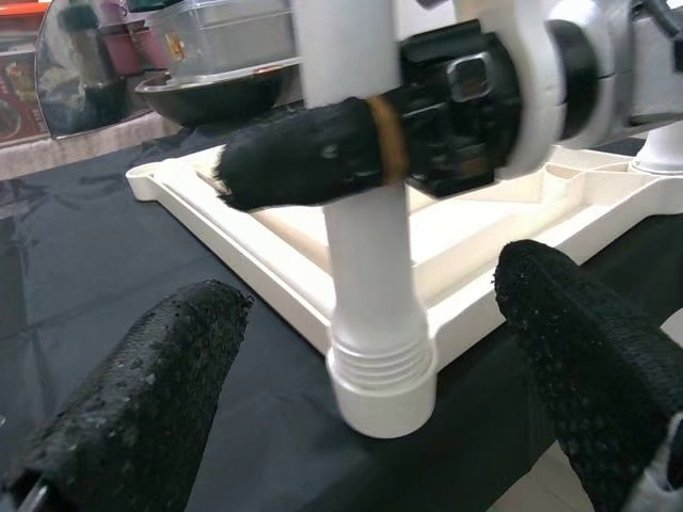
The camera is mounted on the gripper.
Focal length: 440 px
Please report the distance between the lens and the surface at 130,267.
38.6 cm
Which is closer: the surface at 498,382, the surface at 272,261?
the surface at 498,382
Need the closer of the surface at 243,490 and the surface at 351,221 to the camera.
the surface at 351,221
Which sits closer to the camera, the surface at 513,156 or the surface at 450,371, in this frame?
the surface at 513,156
In the actual world, the surface at 351,221 is how far from the surface at 272,261?
15.1 cm
Distance between the surface at 498,382 and the surface at 130,267 please
31.7 cm
What's the length of the vector from the surface at 513,156 to the surface at 450,371?
13.4 cm
